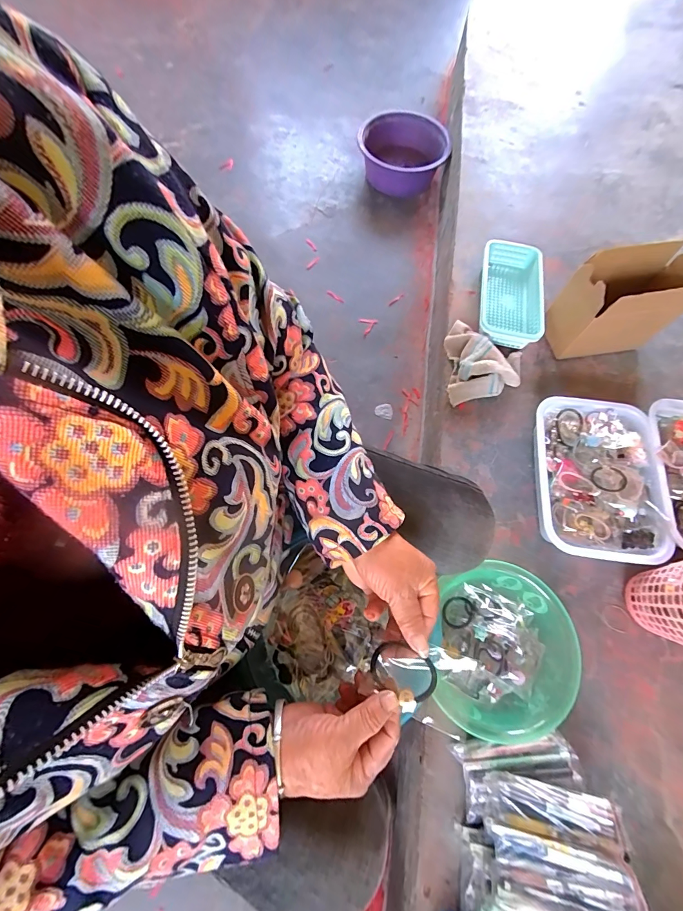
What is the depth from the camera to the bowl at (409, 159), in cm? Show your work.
Edge pixels: (358, 144), (450, 144)
True size parallel to the image plane ~ 30.3 cm
Size in the image = 450 - 358 = 92 px
Focal length ~ 370 px
Distance from the camera = focal length * true size / size in the image = 370 * 30.3 / 92 = 121.9 cm
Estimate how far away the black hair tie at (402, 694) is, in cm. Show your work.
Edge pixels: (372, 654), (433, 691)
True size parallel to the image plane ~ 6.3 cm
Size in the image = sqrt((433 - 372)**2 + (691 - 654)**2) = 71 px
Distance from the camera = focal length * true size / size in the image = 370 * 6.3 / 71 = 32.8 cm
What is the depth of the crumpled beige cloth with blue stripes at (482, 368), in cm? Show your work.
Edge pixels: (457, 320), (456, 406)
True size parallel to the image plane ~ 17.8 cm
Size in the image = sqrt((457 - 456)**2 + (406 - 320)**2) = 86 px
Distance from the camera = focal length * true size / size in the image = 370 * 17.8 / 86 = 76.6 cm
